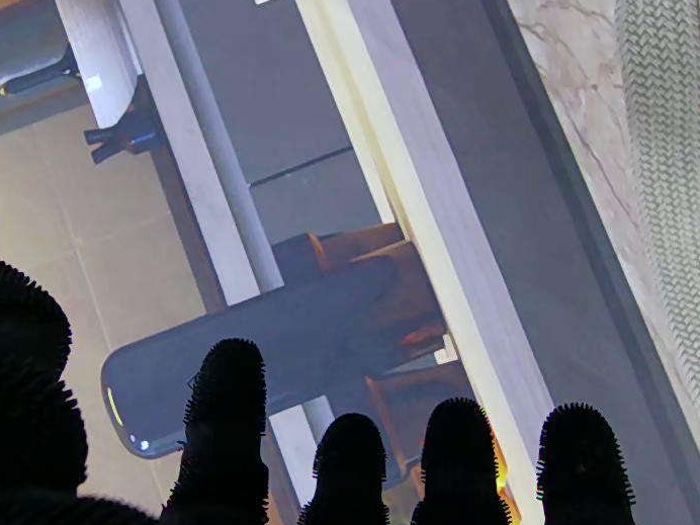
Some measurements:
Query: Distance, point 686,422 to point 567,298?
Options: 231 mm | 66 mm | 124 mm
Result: 124 mm
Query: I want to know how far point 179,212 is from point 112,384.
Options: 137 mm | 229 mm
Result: 137 mm
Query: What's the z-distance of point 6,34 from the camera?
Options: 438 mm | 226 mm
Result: 438 mm
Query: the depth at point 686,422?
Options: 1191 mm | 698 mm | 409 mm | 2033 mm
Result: 409 mm
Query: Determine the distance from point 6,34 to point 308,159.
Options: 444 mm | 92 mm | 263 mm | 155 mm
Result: 263 mm
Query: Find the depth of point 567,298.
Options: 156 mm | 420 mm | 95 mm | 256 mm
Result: 420 mm
